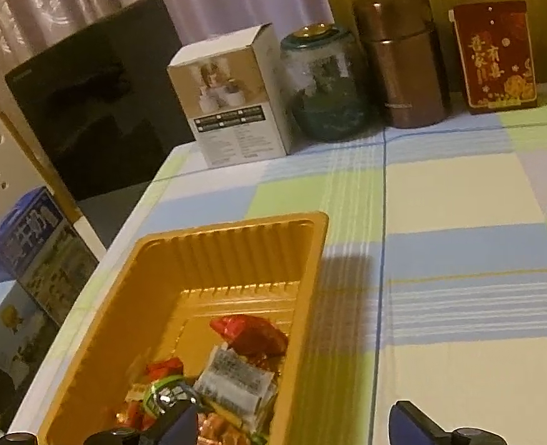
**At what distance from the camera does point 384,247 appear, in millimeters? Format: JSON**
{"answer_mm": 469}

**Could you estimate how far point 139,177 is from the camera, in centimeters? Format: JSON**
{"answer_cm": 102.6}

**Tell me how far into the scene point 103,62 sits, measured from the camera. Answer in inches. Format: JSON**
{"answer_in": 33.8}

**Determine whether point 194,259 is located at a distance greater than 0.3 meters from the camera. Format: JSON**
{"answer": true}

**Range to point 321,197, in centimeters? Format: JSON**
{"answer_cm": 58.2}

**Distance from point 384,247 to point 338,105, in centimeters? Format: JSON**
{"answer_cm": 27.0}

